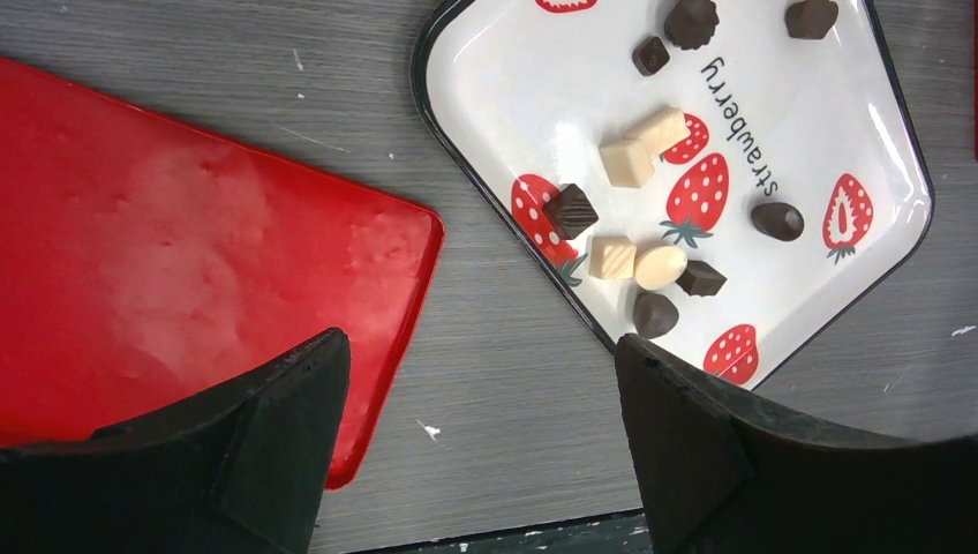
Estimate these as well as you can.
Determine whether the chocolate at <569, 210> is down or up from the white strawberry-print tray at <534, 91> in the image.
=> Down.
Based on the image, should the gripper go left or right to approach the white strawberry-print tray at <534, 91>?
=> Right.
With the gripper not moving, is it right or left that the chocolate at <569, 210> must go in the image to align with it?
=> Left.
